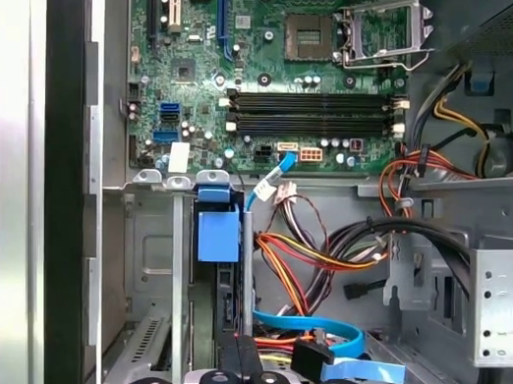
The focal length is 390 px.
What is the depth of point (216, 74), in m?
0.350
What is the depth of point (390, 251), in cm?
30.3
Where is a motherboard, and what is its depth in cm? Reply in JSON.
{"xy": [261, 61], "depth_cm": 34.9}
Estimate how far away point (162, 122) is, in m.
0.348
